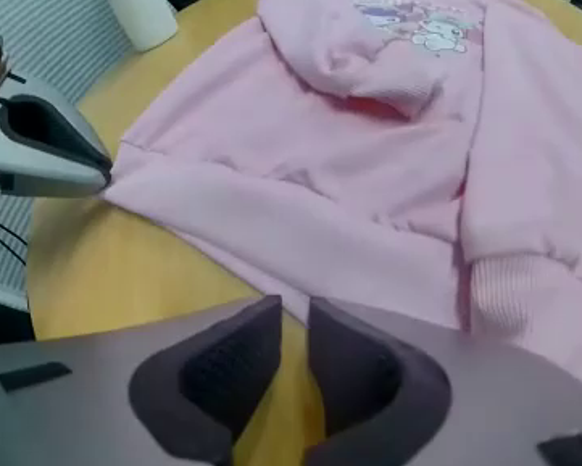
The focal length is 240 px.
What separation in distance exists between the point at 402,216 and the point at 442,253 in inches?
1.07

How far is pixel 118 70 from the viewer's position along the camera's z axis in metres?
0.322

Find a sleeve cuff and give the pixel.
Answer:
(548, 303)

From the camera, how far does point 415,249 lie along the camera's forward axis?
0.113 metres

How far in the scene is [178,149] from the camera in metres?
0.163

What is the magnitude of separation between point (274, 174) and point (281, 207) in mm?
23

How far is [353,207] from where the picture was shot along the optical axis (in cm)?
13.1

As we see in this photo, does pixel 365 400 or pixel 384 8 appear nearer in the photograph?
pixel 365 400

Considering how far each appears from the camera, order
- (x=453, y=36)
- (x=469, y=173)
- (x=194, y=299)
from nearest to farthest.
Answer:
(x=469, y=173) → (x=194, y=299) → (x=453, y=36)

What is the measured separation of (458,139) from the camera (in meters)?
0.121

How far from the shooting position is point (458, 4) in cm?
19.4

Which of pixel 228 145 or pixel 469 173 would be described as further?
pixel 228 145

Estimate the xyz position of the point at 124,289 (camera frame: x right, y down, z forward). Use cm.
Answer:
(-11.1, 4.2, 15.0)

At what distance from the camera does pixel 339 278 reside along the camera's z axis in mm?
121

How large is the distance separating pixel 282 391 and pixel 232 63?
249 millimetres

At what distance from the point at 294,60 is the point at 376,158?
11.8 centimetres

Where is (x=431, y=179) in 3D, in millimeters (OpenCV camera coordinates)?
(75, -26, 117)

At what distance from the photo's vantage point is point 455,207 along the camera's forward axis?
111mm
